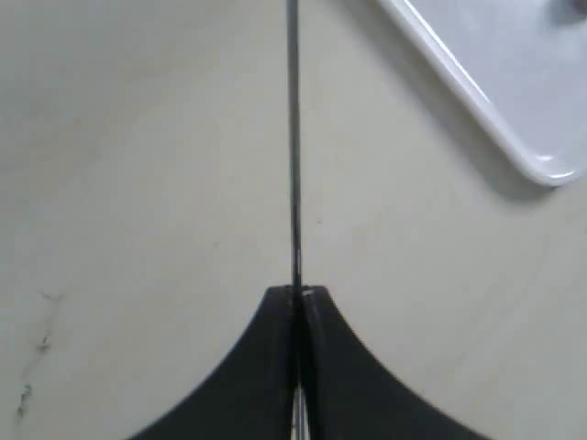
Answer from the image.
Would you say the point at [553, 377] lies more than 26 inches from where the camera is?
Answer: no
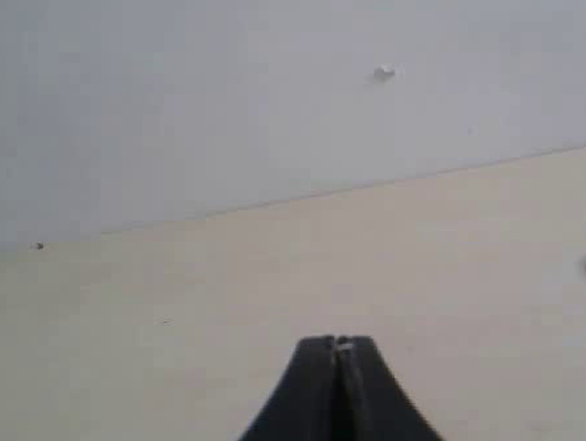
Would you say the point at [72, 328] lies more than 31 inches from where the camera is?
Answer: no
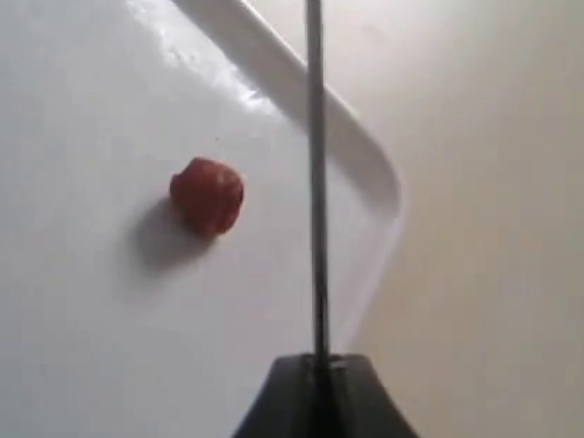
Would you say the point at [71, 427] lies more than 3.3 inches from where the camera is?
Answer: yes
